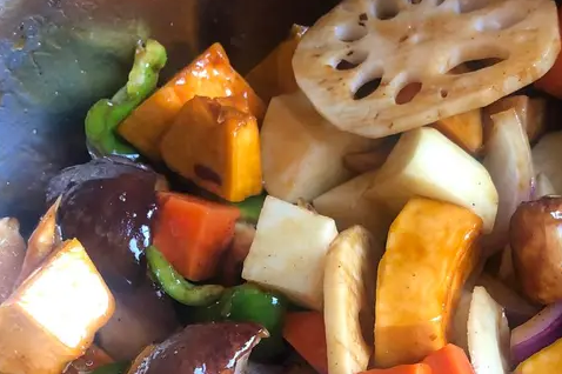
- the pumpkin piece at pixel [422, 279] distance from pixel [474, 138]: 4.3 centimetres.
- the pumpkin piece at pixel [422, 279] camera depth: 27.0 centimetres.
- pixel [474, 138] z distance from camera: 29.3 centimetres.
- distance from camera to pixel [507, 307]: 29.2 centimetres.
